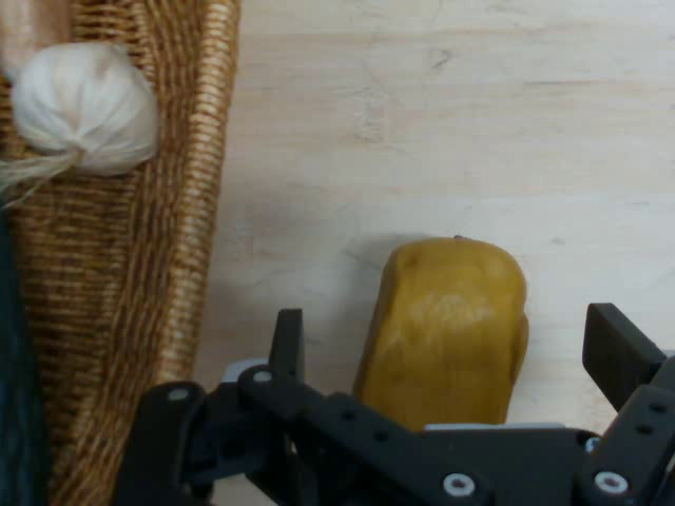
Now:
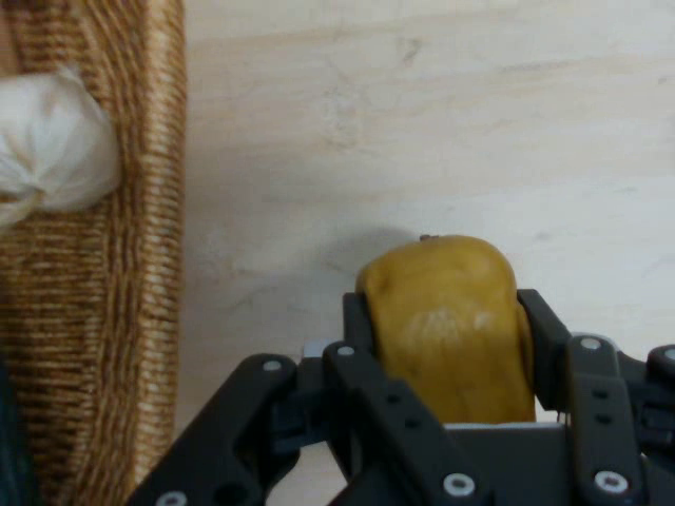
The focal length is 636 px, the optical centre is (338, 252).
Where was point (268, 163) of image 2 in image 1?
[296, 152]
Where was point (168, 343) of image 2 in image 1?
[196, 293]
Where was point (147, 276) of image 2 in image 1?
[183, 227]
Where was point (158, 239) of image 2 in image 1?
[198, 193]
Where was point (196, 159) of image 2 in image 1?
[228, 142]
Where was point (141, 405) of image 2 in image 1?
[165, 353]
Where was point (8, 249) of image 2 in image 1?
[36, 211]
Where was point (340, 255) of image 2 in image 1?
[358, 245]
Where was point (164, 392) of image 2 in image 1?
[188, 341]
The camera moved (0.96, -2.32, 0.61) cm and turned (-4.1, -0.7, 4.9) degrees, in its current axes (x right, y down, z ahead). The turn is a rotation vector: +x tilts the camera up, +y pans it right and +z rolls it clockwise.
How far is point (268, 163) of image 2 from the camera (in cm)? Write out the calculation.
Same point in image 1: (296, 152)
Lens distortion: small
Corrected for the turn = (296, 152) rotated by (4.1, 0.7, -4.9) degrees = (293, 109)
Disparity in y = 109 - 163 = -54 px
Pixels from centre = 109 - 252 = -143 px
Depth = (focal length * move down - pixels from centre * move ahead) / disparity = (636 * (-2.32) - (-143) * 0.61) / (-54) = (-1475.52 - (-87.23)) / (-54) = -1388.29 / (-54) = 25.7 cm
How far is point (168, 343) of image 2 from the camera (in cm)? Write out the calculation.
Same point in image 1: (196, 293)
Lens distortion: small
Corrected for the turn = (196, 293) rotated by (4.1, 0.7, -4.9) degrees = (207, 259)
Disparity in y = 259 - 343 = -84 px
Pixels from centre = 259 - 252 = 7 px
Depth = (focal length * move down - pixels from centre * move ahead) / disparity = (636 * (-2.32) - 7 * 0.61) / (-84) = (-1475.52 - 4.27) / (-84) = -1479.79 / (-84) = 17.6 cm
